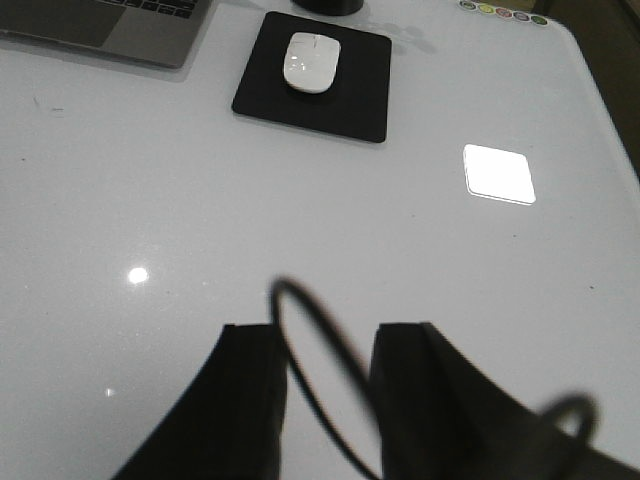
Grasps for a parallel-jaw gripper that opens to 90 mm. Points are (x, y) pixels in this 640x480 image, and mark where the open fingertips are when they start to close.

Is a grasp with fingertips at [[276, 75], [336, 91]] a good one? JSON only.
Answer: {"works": true}

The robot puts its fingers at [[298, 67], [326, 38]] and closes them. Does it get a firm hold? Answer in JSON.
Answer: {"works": false, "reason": "finger_hits_object"}

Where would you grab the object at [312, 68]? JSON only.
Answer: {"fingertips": [[275, 62], [343, 78]]}

